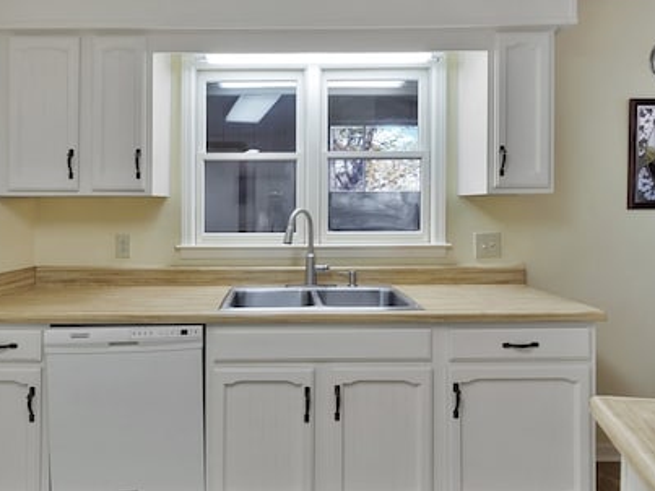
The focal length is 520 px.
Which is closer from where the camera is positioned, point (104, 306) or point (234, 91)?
point (104, 306)

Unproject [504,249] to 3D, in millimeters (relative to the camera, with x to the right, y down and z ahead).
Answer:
(843, 16, 2603)

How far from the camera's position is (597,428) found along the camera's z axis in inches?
95.5

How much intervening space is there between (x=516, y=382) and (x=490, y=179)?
2.73ft

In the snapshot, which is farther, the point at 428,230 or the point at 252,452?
the point at 428,230

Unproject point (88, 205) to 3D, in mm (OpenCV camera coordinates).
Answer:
(-1184, -197, 2443)

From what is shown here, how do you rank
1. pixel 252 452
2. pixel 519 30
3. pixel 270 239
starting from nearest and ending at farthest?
pixel 252 452 → pixel 519 30 → pixel 270 239

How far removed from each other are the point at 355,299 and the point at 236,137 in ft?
3.33

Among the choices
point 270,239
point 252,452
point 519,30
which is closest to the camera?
point 252,452

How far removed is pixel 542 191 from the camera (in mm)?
2310

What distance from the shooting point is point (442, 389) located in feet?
6.38

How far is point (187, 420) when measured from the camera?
1.83 metres

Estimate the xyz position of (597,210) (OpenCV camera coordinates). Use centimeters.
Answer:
(126, -17, 259)

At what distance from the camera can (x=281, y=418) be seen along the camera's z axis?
1.89m

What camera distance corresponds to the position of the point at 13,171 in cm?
208

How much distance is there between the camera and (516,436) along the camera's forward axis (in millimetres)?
1973

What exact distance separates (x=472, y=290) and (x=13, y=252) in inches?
83.2

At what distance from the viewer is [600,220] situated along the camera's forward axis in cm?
259

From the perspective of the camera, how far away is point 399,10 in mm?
2138

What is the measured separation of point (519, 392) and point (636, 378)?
1.01 m

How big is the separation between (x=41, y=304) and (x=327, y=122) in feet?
5.15

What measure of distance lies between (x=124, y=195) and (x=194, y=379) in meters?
0.88
